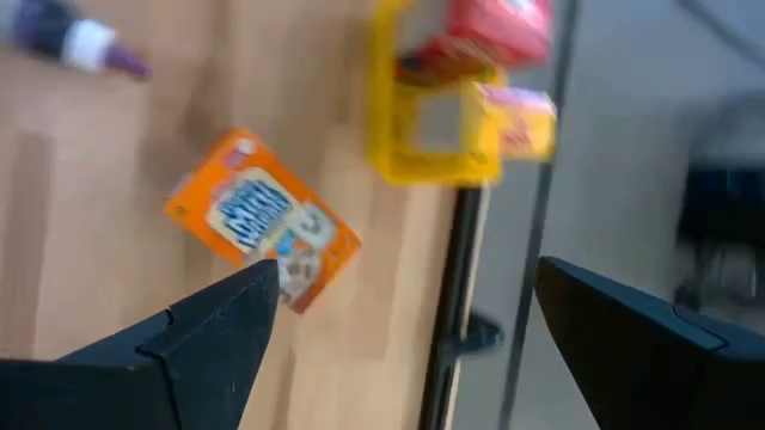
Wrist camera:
Question: Find the true width of the orange cereal box located at x=243, y=203. (Unit: metres)
Answer: 0.071

Question: Actual length of the orange cereal box located at x=243, y=203, please. (Unit: metres)
Answer: 0.117

Question: How far into the scene is the orange cereal box located at x=243, y=203, counting from the camera? (Unit: metres)
Answer: 0.255

